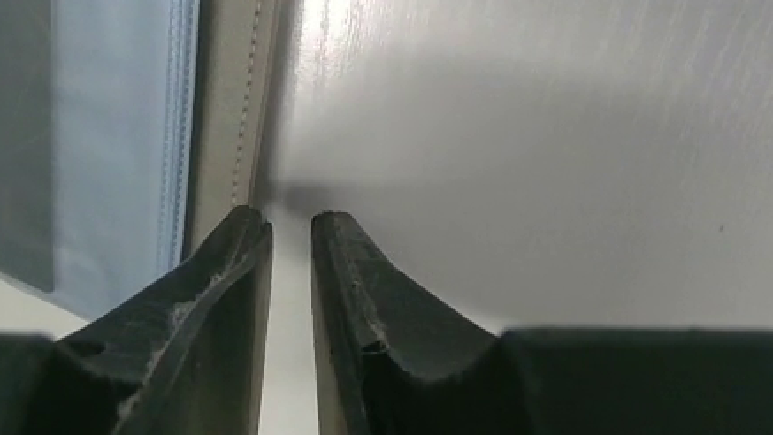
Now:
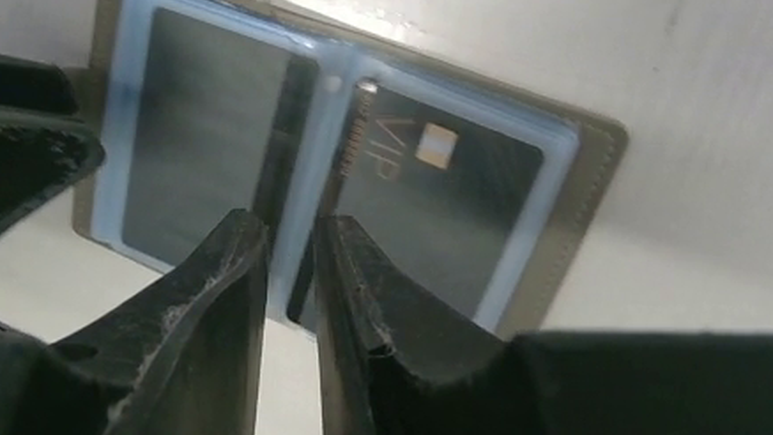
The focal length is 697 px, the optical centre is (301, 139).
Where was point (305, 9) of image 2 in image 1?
out of view
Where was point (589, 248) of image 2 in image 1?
[275, 131]
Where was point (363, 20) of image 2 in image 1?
out of view
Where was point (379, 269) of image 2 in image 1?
on the gripper
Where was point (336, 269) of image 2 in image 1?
on the gripper
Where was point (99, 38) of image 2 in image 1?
out of view
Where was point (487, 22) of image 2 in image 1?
out of view
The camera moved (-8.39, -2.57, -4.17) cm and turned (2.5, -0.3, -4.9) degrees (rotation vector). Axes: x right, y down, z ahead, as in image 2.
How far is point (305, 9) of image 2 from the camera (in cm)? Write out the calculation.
Same point in image 1: out of view, so can't triangulate
Depth by eye ≈ 19.6 cm
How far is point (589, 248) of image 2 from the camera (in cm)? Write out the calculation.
Same point in image 1: (275, 131)
Lens distortion: small
Without the rotation = (275, 131) rotated by (-2.5, 0.3, 4.9) degrees = (278, 159)
Disparity in x = 278 - 589 = -311 px
Pixels from centre = 278 - 301 = -23 px
Depth = (focal length * move right - pixels from centre * move ahead) / disparity = (697 * (-8.39) - (-23) * (-4.17)) / (-311) = (-5847.83 - 95.91) / (-311) = -5943.74 / (-311) = 19.1 cm
